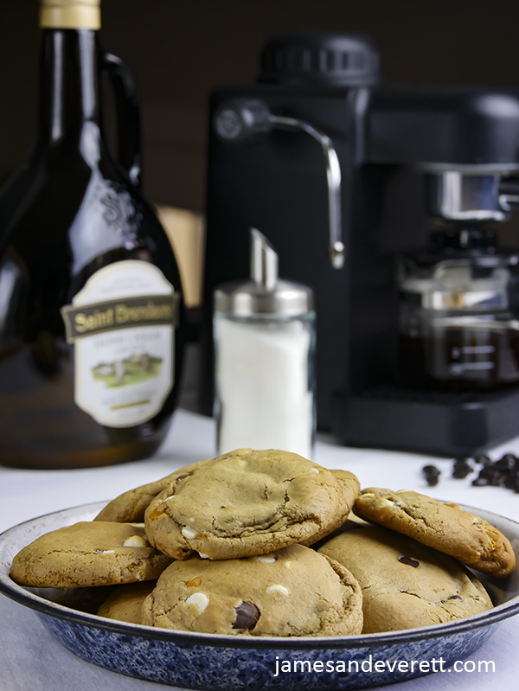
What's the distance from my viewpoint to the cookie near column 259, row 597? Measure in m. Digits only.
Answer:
0.58
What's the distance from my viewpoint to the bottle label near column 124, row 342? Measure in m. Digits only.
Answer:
0.88
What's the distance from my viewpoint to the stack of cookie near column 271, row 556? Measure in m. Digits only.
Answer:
0.60
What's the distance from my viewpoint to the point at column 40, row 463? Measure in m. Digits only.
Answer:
0.87
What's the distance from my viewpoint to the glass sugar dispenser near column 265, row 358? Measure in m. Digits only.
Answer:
0.85
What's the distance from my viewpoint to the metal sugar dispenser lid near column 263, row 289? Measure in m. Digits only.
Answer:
0.85
